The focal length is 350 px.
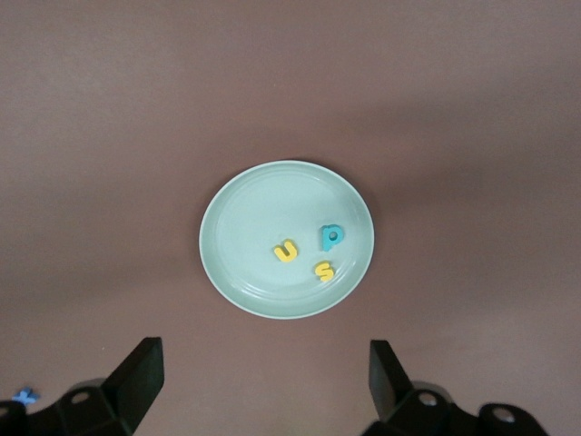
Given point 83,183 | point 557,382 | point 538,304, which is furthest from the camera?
point 557,382

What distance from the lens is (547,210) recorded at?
0.425 metres

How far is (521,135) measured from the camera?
0.389 meters

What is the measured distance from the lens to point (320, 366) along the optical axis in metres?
0.502

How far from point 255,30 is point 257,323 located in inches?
13.69

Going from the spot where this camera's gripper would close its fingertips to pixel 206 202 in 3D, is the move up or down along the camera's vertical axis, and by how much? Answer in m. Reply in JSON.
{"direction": "up", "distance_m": 0.080}

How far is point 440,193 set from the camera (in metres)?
0.410

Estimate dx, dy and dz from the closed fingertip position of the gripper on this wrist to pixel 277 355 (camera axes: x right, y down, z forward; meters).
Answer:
(-0.011, 0.131, 0.327)

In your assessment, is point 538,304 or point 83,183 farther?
point 538,304

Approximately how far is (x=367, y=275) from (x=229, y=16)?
1.077 feet

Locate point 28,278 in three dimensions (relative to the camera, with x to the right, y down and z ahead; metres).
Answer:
(-0.324, 0.072, 0.426)

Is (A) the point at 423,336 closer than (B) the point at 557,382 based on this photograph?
Yes

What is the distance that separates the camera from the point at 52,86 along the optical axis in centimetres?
34.8

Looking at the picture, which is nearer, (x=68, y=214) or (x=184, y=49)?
(x=184, y=49)

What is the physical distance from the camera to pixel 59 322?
45.2 cm

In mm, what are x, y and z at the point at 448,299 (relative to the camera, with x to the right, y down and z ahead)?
(208, 107, 468)

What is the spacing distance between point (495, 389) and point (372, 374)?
1.719ft

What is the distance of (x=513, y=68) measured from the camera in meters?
0.362

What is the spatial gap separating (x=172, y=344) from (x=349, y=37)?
0.432 metres

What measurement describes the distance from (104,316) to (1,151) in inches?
8.84

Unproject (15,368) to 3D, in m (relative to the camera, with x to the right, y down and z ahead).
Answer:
(-0.379, 0.204, 0.476)

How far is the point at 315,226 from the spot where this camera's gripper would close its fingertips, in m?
0.258

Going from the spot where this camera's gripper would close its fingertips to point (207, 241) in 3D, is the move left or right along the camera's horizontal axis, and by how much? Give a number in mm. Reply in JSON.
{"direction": "left", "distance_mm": 86}

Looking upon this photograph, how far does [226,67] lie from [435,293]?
375mm

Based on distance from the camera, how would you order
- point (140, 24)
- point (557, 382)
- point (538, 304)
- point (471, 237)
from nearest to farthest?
point (140, 24) < point (471, 237) < point (538, 304) < point (557, 382)

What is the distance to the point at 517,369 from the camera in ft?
1.717

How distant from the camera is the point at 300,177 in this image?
38.9cm
